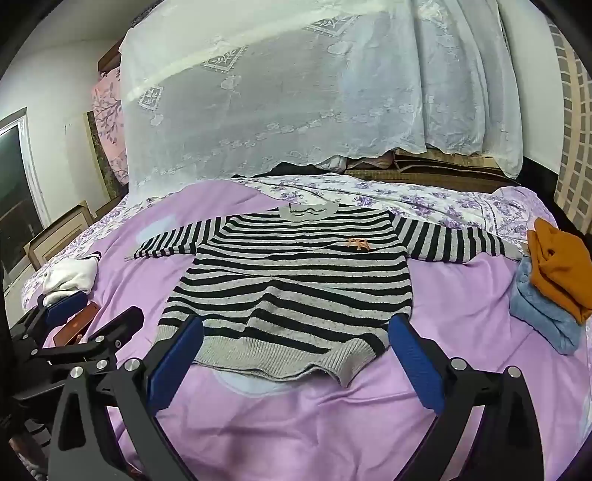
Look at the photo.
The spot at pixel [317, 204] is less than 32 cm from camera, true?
No.

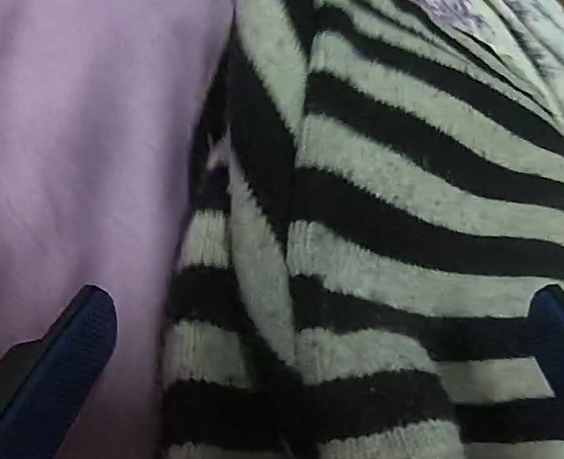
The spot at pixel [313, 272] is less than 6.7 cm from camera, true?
No.

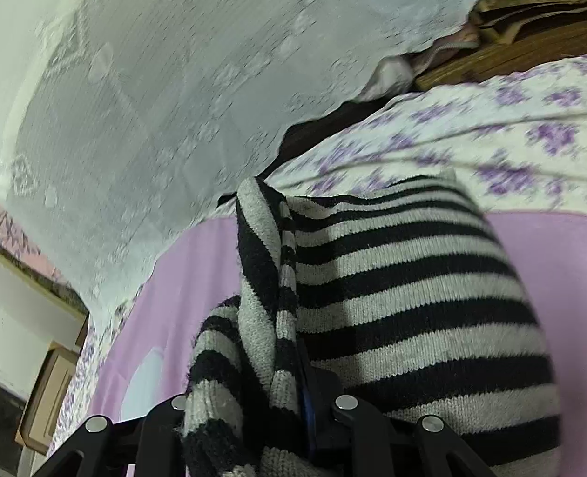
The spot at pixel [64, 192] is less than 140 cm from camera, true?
Yes.

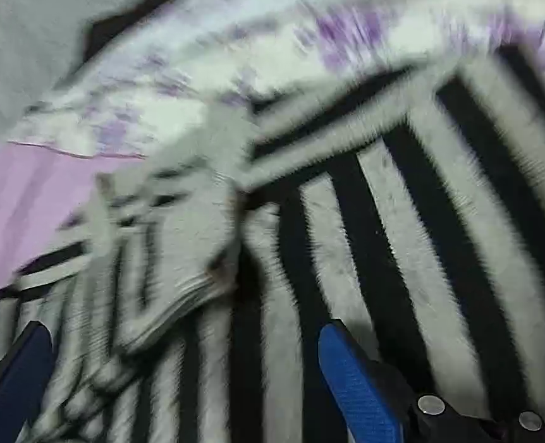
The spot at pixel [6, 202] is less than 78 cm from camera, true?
Yes.

